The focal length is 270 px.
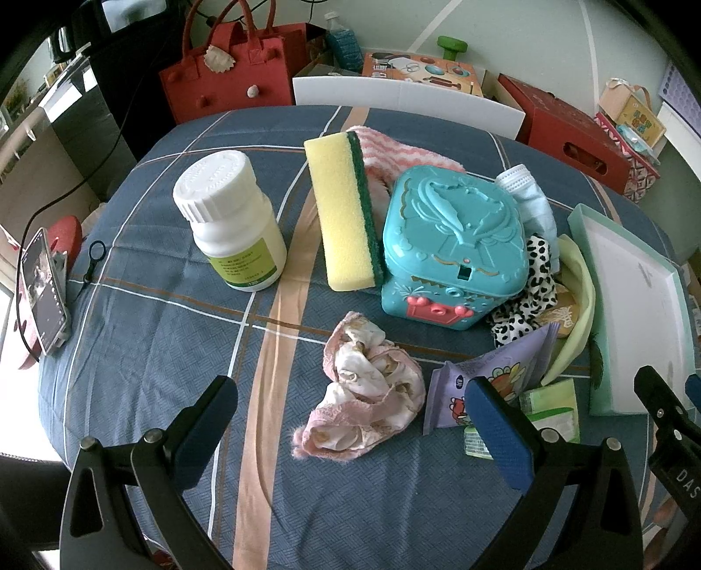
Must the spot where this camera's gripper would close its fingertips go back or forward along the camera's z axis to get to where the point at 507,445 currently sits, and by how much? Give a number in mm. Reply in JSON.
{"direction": "back", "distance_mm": 64}

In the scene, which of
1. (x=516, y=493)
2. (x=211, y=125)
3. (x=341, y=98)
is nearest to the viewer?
(x=516, y=493)

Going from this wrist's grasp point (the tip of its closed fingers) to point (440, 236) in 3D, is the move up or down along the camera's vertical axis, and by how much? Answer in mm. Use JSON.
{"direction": "up", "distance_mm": 66}

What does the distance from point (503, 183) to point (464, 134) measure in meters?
0.232

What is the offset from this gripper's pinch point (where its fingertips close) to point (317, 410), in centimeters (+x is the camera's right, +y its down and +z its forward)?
(-1.7, 2.4, 0.5)

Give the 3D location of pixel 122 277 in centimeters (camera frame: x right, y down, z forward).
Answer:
(-23.7, -2.5, 20.7)

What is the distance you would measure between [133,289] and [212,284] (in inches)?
3.81

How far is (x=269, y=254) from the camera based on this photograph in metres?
0.180

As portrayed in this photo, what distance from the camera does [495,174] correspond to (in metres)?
0.265

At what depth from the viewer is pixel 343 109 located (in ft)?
1.085

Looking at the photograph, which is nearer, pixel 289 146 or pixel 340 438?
pixel 340 438

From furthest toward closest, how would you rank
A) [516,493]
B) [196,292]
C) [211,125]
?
1. [211,125]
2. [196,292]
3. [516,493]

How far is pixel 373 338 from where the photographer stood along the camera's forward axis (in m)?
0.163

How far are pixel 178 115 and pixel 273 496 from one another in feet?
2.198

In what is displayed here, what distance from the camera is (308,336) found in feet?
0.615

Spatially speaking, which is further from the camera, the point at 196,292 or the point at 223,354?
the point at 196,292

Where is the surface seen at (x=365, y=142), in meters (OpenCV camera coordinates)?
(0.014, -0.140, 0.208)

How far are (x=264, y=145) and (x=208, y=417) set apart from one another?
318 mm

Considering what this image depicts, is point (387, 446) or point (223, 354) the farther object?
point (223, 354)

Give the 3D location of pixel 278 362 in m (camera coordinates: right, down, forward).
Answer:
(-0.049, 0.042, 0.179)

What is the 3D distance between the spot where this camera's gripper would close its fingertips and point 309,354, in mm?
58

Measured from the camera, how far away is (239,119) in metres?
0.328

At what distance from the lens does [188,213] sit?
0.410ft

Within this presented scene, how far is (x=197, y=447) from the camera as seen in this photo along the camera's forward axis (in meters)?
0.068

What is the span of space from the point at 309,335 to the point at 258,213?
0.090m

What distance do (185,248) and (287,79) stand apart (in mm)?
353

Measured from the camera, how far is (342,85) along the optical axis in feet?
1.113
